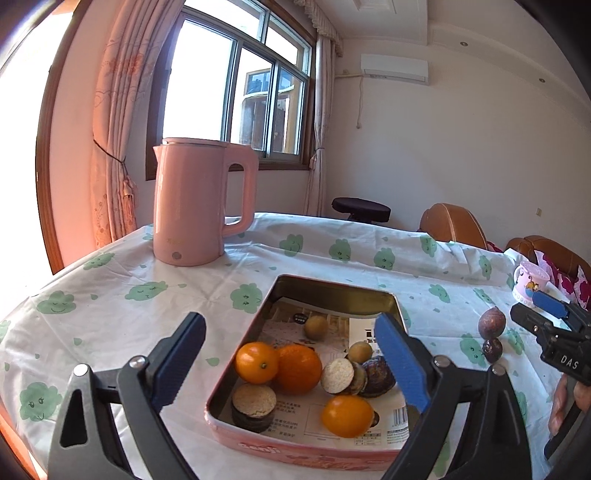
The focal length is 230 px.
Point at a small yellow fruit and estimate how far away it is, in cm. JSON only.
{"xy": [317, 325], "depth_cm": 23.0}
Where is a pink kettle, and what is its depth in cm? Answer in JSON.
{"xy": [191, 229], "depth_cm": 34.7}
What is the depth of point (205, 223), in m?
0.358
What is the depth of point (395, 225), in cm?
236.4
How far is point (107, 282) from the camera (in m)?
0.258
